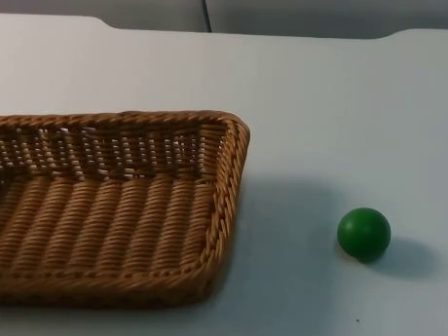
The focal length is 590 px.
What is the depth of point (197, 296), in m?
0.478
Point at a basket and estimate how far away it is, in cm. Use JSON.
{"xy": [227, 194], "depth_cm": 49.6}
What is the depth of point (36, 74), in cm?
71.7
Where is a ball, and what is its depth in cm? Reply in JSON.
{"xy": [362, 234], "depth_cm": 47.8}
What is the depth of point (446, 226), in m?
0.526
